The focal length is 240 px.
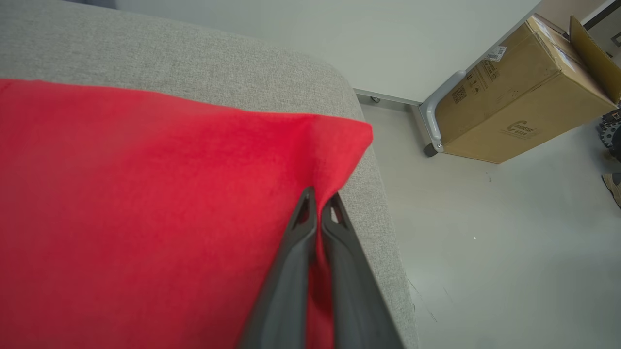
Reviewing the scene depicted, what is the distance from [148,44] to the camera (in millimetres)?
194

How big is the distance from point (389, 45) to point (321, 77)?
1.503ft

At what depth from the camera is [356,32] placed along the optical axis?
56.5 centimetres

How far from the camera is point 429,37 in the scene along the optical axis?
0.611m

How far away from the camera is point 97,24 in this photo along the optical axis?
0.181 meters

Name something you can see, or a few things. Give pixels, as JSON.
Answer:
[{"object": "pale floor", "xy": [484, 242]}, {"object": "brown cardboard box", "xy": [514, 91]}]

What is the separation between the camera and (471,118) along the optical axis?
0.815 metres

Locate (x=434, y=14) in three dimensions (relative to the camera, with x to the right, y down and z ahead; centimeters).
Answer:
(29.5, -37.4, 54.6)

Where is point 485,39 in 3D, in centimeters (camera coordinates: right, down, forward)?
(49.1, -37.1, 64.1)

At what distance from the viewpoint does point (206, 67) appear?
210 mm

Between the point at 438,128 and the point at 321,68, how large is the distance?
0.795 metres

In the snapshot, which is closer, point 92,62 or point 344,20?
point 92,62

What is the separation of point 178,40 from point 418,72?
2.375ft

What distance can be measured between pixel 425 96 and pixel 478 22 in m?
0.288

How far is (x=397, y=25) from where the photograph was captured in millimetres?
562

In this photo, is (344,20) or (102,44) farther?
(344,20)

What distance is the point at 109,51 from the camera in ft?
0.579

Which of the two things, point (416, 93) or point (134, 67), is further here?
point (416, 93)
